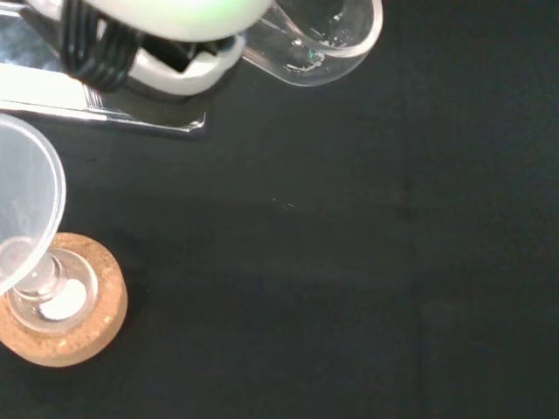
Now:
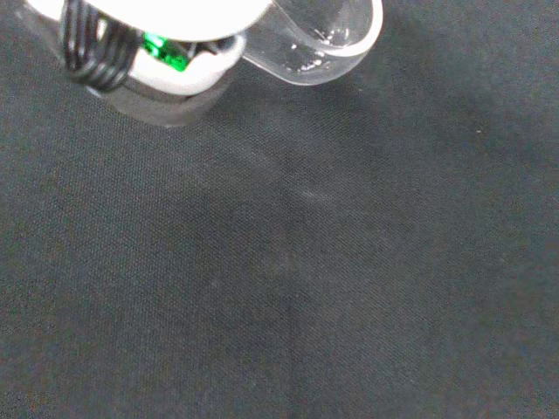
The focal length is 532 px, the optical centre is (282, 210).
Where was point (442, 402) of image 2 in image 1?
[472, 260]
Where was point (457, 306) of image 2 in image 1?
[478, 229]
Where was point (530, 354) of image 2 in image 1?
[508, 248]
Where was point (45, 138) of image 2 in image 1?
[329, 166]
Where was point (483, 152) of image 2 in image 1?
[489, 174]
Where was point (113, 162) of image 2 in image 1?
[351, 174]
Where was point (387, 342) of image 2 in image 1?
[451, 238]
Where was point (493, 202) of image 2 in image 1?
[494, 193]
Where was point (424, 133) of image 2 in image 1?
[464, 167]
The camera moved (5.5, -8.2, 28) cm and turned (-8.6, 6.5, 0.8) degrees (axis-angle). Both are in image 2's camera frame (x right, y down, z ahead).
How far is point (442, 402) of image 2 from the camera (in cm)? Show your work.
In image 1: (472, 260)
Lens distortion: small
With the camera's turn undone = (472, 260) rotated by (8.6, -6.5, -0.8) degrees = (406, 177)
Disparity in y = 177 - 402 = -225 px
Pixels from centre = 177 - 210 = -33 px
Depth = (focal length * move down - pixels from centre * move ahead) / disparity = (532 * (-8.2) - (-33) * 28) / (-225) = (-4362.4 - (-924)) / (-225) = -3438.4 / (-225) = 15.3 cm
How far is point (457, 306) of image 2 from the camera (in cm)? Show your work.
In image 1: (478, 229)
Lens distortion: small
With the camera's turn undone = (478, 229) rotated by (8.6, -6.5, -0.8) degrees = (413, 147)
Disparity in y = 147 - 306 = -159 px
Pixels from centre = 147 - 210 = -63 px
Depth = (focal length * move down - pixels from centre * move ahead) / disparity = (532 * (-8.2) - (-63) * 28) / (-159) = (-4362.4 - (-1764)) / (-159) = -2598.4 / (-159) = 16.3 cm
